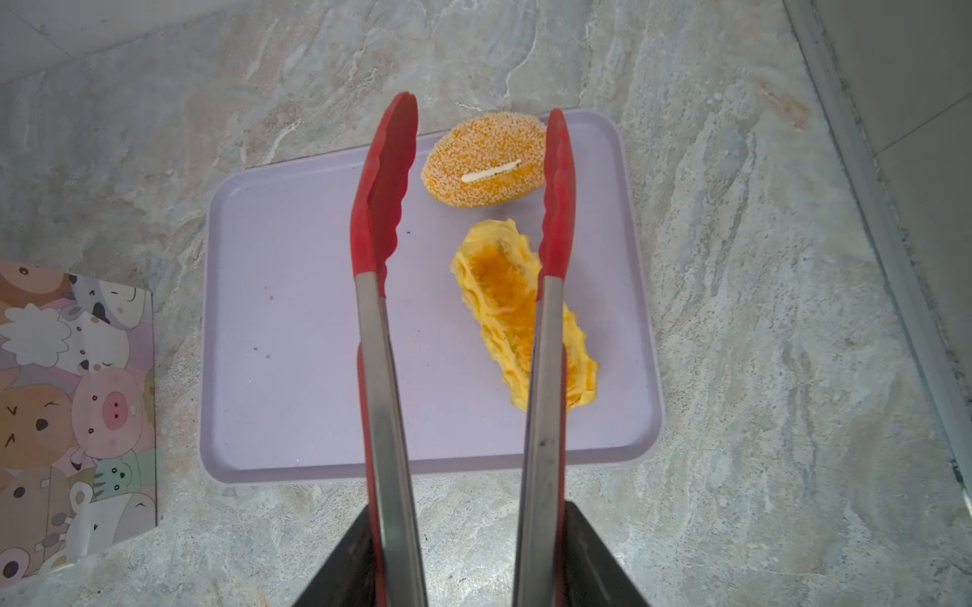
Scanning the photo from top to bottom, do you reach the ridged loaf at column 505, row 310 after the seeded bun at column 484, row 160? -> yes
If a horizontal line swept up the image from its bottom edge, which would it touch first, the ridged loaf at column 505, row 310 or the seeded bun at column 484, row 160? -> the ridged loaf
